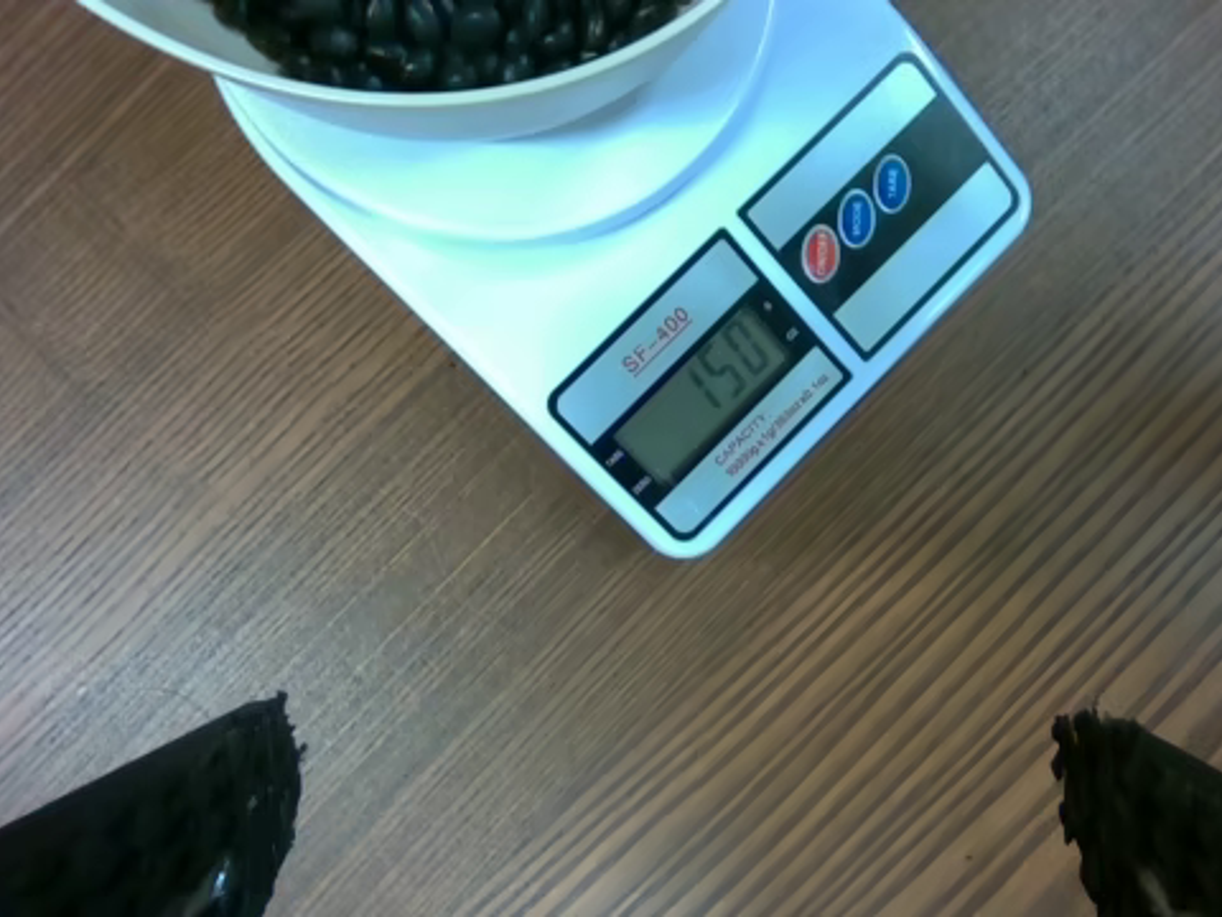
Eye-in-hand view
Q1. Which way in the image, up or down, should the robot move the display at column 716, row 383 to put it at the bowl at column 530, row 105? Return JSON.
A1. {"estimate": "up"}

Q2. Moving the display toward the bowl at column 530, row 105: is that a move to the left or to the right in this view? Return JSON.
A2. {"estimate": "left"}

Q3. With the camera as the reference point, is the bowl at column 530, row 105 farther or closer than the scale at column 683, row 263? Return JSON.
A3. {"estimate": "closer"}

Q4. i want the display at column 716, row 383 where the scale at column 683, row 263 is. how far left/right, up/down and forward/back in camera terms? Answer in centimeters. Count right and up and forward as positive. Return JSON.
A4. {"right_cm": -0.9, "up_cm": 3.1, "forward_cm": -0.6}

Q5. Does the display span more than 4 cm in width? Return JSON.
A5. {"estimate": false}

